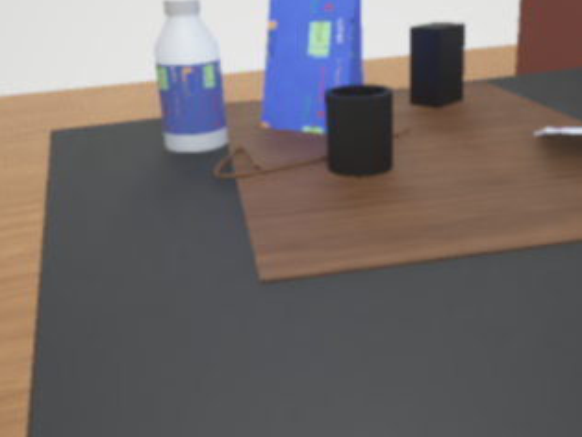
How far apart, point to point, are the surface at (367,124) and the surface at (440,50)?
~22.7 cm
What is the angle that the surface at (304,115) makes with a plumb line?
~14 degrees
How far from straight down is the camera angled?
~68 degrees
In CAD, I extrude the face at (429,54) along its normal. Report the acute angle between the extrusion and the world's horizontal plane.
~0 degrees
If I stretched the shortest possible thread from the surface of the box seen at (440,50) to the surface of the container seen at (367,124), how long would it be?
~17.8 cm
